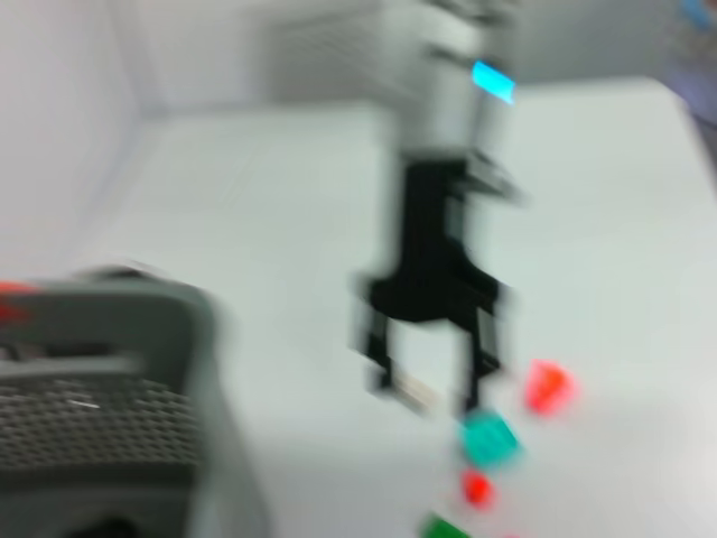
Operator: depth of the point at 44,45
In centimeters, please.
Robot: approximately 64.4 centimeters
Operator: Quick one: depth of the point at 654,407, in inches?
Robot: approximately 18.0 inches
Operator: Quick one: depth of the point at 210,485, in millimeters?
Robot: approximately 325 millimeters
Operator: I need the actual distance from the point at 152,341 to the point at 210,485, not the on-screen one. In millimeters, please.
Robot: approximately 78 millimeters
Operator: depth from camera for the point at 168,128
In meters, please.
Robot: approximately 0.782 meters
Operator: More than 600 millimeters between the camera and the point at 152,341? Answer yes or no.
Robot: no
